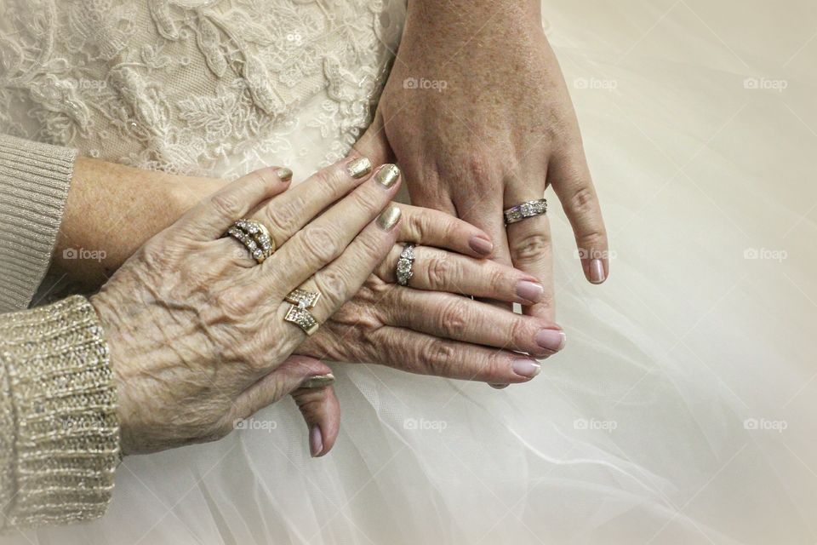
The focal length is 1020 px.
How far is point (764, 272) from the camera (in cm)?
50.0
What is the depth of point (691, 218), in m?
0.506
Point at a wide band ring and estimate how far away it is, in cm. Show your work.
Pixel: (253, 238)
Opposite edges: (235, 222), (271, 254)
Apparent size = √((271 - 235)² + (254 - 222)²) = 48 px
Physical size ≈ 2.1 cm
Distance = focal length × physical size / apparent size = 1020 × 2.1 / 48 = 44.6 cm
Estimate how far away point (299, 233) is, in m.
0.447
